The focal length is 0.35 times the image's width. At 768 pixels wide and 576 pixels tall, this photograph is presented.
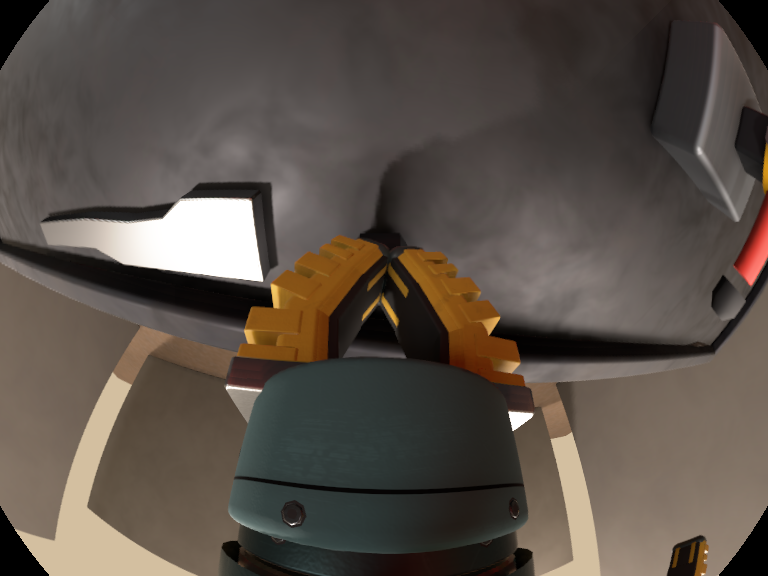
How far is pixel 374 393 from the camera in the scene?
40 mm

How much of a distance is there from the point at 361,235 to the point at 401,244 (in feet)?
0.076

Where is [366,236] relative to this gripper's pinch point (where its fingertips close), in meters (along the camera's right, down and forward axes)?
(-0.010, -0.026, 0.025)

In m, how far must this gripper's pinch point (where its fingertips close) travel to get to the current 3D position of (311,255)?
0.037

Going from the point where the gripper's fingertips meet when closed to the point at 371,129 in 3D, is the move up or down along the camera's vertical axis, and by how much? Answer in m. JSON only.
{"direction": "up", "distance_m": 0.073}

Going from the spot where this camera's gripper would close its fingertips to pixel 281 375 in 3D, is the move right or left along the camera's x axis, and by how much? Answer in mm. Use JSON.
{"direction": "left", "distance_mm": 21}

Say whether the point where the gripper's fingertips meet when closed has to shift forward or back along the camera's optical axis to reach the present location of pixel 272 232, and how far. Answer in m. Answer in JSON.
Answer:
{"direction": "forward", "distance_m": 0.027}

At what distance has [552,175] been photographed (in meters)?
0.118

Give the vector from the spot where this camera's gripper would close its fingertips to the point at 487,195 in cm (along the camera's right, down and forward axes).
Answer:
(5.5, -4.8, 1.1)

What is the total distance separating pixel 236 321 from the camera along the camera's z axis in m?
0.158

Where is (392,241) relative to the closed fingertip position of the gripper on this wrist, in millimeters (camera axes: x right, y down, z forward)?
(4, -22, 20)

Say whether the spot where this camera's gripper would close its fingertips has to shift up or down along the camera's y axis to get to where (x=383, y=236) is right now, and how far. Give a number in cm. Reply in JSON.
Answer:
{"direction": "up", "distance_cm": 2.6}

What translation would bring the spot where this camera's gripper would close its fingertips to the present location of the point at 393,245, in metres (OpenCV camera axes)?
(0.005, -0.020, 0.017)

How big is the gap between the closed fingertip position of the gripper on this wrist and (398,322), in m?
0.019

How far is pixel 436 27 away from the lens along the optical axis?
0.076 m

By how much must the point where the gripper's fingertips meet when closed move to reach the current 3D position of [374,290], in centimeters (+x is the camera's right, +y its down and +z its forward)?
(-0.4, 0.3, -0.8)

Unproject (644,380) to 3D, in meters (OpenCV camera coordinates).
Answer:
(1.576, 0.560, 0.984)

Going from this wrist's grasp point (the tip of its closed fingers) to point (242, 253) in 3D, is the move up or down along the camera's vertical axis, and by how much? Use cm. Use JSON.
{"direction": "up", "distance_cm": 1.8}
